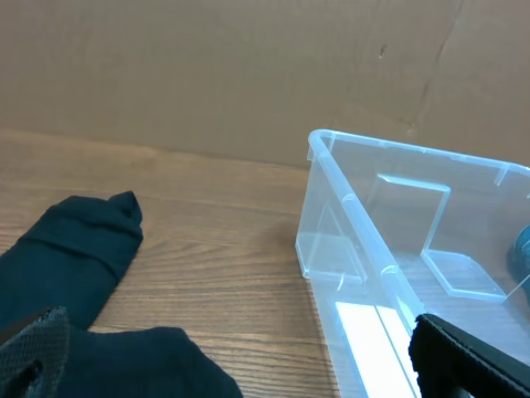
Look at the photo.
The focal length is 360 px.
Input: From the tips of the fingers, how far forward along the approach axis is the black cloth at (x=62, y=269) (inches)? Number only.
Output: 6.2
Input: Must the end effector translate rightward to align with the black cloth at (x=62, y=269)?
Output: No
